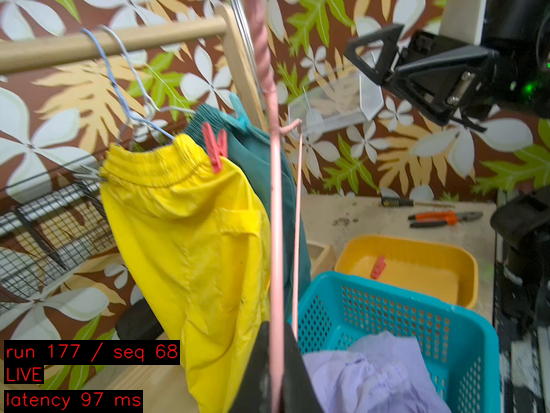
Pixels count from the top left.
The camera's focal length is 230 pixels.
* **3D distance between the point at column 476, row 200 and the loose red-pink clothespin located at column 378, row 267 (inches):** 16.2
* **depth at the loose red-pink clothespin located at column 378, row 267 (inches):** 21.4
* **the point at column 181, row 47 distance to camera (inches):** 27.8
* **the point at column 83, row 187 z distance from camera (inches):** 21.0
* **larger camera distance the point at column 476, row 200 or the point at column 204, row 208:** point at column 476, row 200
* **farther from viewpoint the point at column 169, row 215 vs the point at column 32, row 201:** point at column 32, row 201
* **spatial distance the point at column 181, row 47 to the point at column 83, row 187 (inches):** 18.7
